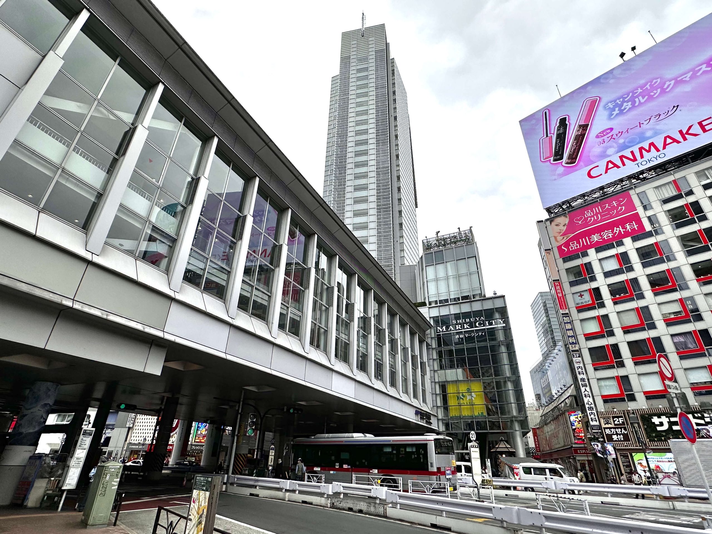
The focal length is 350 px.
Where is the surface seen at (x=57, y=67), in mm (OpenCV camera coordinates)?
(-9011, -6017, 10414)

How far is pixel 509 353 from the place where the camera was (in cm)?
4350

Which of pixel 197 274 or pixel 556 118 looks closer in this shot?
pixel 197 274

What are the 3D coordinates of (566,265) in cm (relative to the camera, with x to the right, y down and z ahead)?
(2757, -16, 4525)

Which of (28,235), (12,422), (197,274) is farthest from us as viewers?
(12,422)

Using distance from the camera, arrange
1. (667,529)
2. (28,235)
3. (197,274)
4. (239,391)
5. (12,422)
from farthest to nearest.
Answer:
1. (12,422)
2. (239,391)
3. (197,274)
4. (28,235)
5. (667,529)

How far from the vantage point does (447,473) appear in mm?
22078

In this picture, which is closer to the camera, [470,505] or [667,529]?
[667,529]

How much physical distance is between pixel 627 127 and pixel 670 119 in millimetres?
4186

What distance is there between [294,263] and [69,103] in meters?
12.7

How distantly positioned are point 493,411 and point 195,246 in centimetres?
4000

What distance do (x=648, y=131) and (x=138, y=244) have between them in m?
57.3

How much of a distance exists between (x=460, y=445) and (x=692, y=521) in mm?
33161

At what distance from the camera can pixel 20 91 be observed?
9.58 m

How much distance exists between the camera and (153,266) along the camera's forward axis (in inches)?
499

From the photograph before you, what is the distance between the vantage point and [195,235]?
14.8m

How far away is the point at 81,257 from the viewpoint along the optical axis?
400 inches

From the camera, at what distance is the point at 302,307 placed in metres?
21.2

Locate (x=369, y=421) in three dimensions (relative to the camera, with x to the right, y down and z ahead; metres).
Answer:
(1.30, 15.24, 34.06)

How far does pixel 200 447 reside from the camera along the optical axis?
241 feet

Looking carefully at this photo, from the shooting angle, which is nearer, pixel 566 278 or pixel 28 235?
pixel 28 235

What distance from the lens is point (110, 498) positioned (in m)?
9.41

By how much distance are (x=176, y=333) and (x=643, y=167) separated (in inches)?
2135
